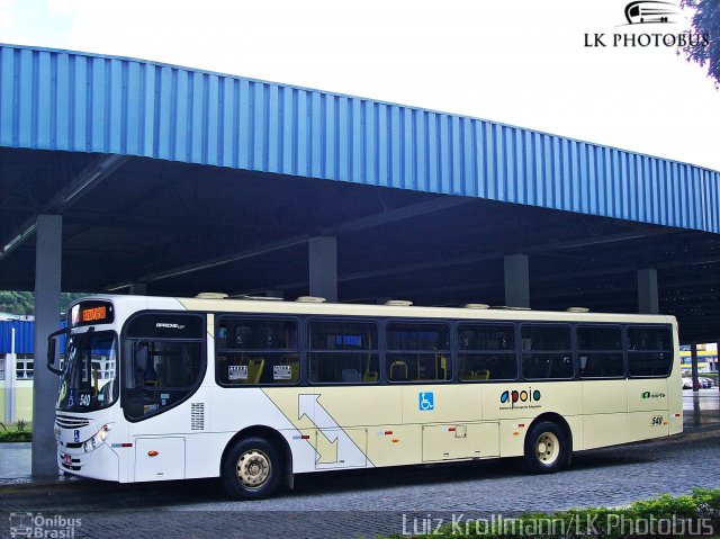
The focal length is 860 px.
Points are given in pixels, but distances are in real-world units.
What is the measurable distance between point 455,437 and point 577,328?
12.0 feet

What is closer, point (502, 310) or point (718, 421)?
point (502, 310)

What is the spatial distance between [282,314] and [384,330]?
1.88 metres

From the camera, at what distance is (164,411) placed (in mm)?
12125

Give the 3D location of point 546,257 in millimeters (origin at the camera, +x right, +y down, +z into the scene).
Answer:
(6060, -403, 28141)

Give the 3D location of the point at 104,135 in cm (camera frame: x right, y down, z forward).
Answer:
(-384, -201, 1297)

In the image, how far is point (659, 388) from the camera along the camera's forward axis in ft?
58.9

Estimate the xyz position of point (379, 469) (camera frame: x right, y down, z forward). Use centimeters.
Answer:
(40, 403, 1739)

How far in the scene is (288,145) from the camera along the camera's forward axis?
14.7 metres

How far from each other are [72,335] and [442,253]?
624 inches

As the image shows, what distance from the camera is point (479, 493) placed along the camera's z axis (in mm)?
13289

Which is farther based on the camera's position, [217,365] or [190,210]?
[190,210]

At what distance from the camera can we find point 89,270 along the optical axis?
3192cm

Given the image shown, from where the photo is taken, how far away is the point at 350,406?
1372 centimetres

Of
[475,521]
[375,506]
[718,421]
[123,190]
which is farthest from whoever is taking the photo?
[718,421]

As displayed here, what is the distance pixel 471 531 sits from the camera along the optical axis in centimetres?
840

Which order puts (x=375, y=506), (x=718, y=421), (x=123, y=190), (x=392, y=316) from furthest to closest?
(x=718, y=421) → (x=123, y=190) → (x=392, y=316) → (x=375, y=506)

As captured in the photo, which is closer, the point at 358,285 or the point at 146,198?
the point at 146,198

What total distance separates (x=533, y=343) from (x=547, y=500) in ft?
14.0

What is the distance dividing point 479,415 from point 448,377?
0.96 meters

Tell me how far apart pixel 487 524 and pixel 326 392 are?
17.1ft

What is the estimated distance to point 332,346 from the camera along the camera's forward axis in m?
13.7

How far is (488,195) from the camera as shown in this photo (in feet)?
56.2
